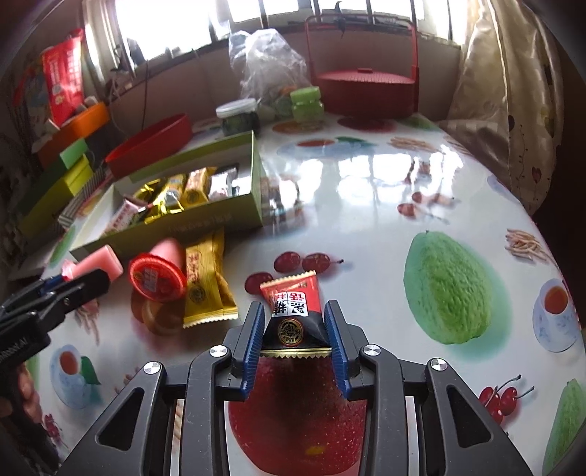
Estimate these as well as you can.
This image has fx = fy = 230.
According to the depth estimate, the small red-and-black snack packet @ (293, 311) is 11.2cm from the camera.
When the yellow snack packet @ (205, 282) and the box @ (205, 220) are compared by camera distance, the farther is the box.
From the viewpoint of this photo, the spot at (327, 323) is 10.8cm away.
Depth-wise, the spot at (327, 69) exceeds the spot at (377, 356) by 36.9cm.
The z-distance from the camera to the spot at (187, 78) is 44.1cm.
